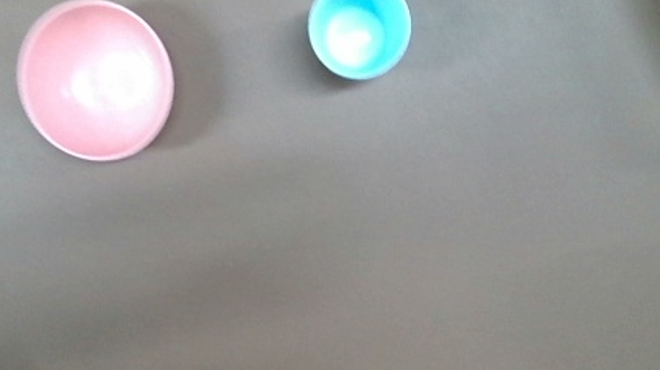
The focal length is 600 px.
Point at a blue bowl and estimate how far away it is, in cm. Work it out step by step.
Location: (358, 14)
Endpoints: (308, 26), (410, 26)
Size in the image = 410 − 308 = 102 px
True size ≈ 8.3 cm
Depth = focal length × true size / size in the image = 600 × 8.3 / 102 = 48.8 cm
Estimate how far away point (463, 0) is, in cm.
51.8
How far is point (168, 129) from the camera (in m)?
0.57
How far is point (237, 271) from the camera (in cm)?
58.9
